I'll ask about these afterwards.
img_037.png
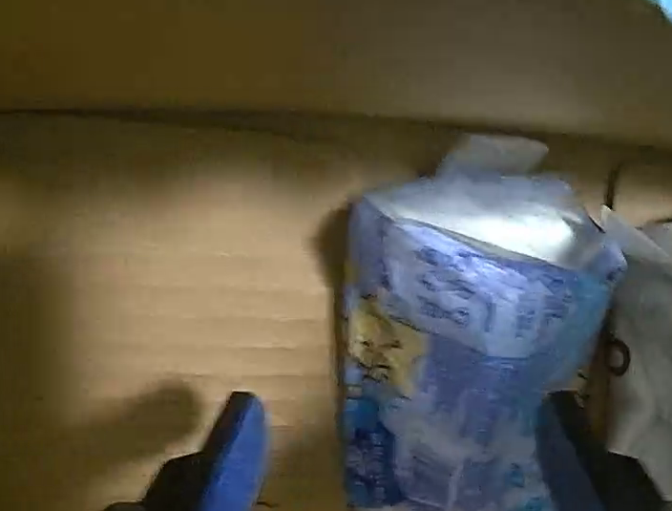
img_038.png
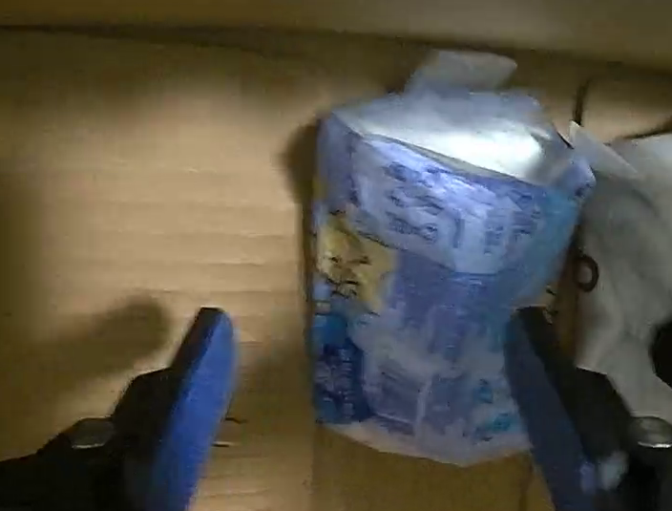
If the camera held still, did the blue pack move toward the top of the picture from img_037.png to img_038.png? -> yes
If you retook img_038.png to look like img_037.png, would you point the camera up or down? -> up
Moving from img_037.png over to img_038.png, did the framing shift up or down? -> down
